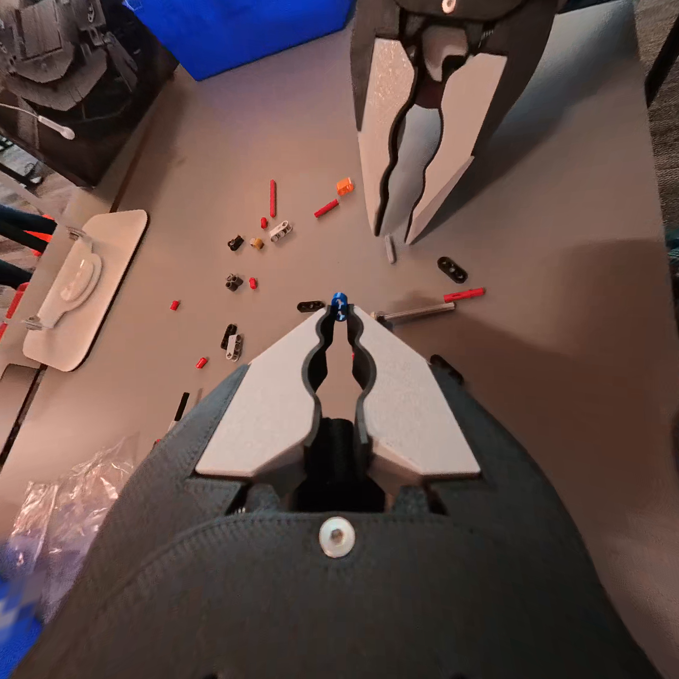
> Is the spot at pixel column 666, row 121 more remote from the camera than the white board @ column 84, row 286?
Yes.
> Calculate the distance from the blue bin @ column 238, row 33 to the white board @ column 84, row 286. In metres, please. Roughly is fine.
0.38
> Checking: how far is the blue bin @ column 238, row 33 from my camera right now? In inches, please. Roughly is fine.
14
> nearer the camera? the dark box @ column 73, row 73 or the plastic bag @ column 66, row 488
plastic bag
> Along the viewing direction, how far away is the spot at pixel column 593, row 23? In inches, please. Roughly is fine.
8
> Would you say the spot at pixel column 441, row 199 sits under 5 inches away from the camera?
No.
